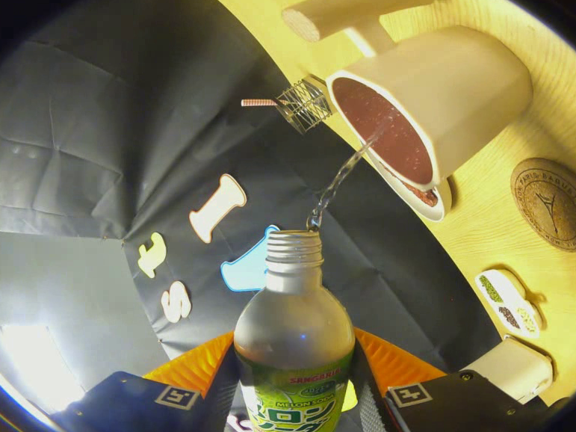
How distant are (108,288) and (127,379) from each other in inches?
63.51

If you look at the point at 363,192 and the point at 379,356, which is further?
the point at 363,192

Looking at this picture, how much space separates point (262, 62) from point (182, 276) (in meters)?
1.017

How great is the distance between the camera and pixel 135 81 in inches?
23.36

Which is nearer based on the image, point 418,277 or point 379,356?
point 379,356

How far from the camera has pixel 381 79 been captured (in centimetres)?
7.7

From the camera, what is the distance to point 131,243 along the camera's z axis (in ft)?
4.200

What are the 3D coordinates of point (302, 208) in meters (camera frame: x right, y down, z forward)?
(0.042, -0.025, 0.727)

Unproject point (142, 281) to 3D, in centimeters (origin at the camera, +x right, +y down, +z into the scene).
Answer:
(-82.6, 40.3, 115.8)

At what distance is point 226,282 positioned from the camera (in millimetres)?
828

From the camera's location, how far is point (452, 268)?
0.498 meters

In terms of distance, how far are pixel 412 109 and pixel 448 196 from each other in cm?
24.5

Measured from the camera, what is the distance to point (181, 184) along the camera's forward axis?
1.049 metres

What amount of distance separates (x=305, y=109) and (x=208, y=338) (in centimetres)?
96.5

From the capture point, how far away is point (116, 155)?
82.8 centimetres

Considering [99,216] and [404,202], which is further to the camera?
[99,216]

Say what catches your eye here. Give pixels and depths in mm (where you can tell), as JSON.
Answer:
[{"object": "pale block", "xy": [517, 367]}, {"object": "long handle", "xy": [355, 12]}, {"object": "wooden table", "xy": [482, 239], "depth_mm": 261}, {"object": "bottle", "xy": [294, 359], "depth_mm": 89}, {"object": "cup", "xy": [438, 105], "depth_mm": 72}]

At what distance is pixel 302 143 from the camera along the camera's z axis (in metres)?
0.773
